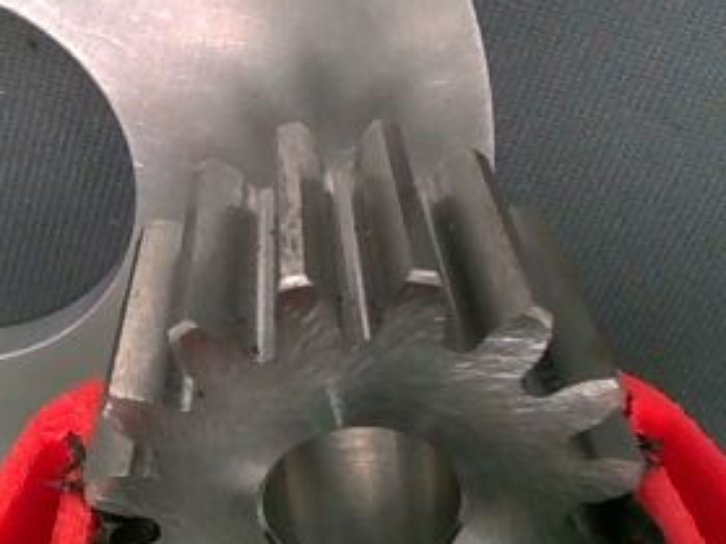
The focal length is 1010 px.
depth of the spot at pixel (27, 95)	0.120 m
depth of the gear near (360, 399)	0.074 m
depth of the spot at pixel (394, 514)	0.084 m
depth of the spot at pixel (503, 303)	0.073 m
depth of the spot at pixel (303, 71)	0.113 m
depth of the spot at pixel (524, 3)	0.119 m
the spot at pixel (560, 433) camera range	0.077 m
